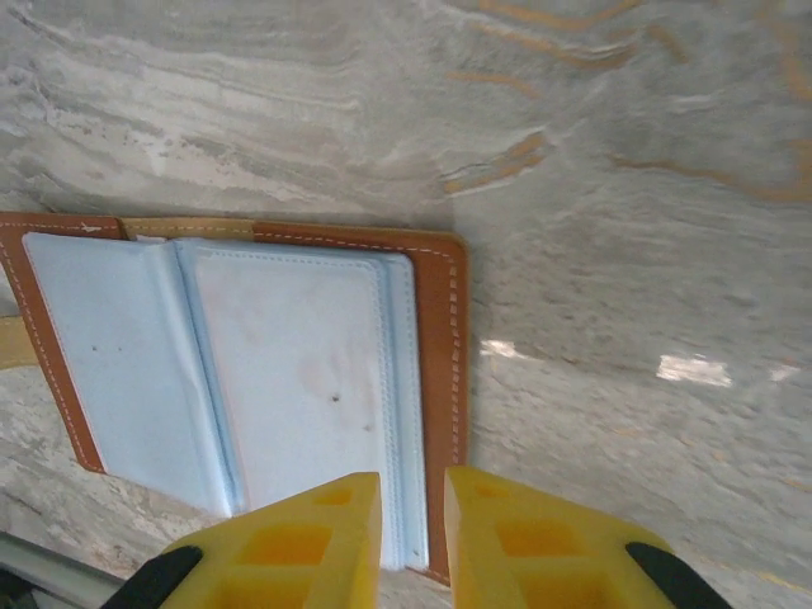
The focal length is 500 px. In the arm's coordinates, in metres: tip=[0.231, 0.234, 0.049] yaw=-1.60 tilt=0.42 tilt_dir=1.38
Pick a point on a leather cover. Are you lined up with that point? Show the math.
Leather cover: at (438, 254)
Where the gripper would land: (462, 409)
Gap right in the image ≈ -0.006 m
Gap up in the image ≈ 0.039 m
Image right, in the arm's axes = (cos(yaw), sin(yaw)) = (cos(-1.60), sin(-1.60)) = (-0.029, -1.000)
Image up, in the arm's axes = (-sin(yaw), cos(yaw)) = (1.000, -0.029)
Move = gap right * image right + gap up * image up = -0.006 * (-0.029, -1.000) + 0.039 * (1.000, -0.029) = (0.039, 0.005) m
New position = tip + move = (0.231, 0.234) + (0.039, 0.005) = (0.270, 0.239) m
Distance to move = sqrt(0.039^2 + 0.005^2) = 0.039 m
Lined up (within 0.02 m)? 0.039 >= 0.02, so no
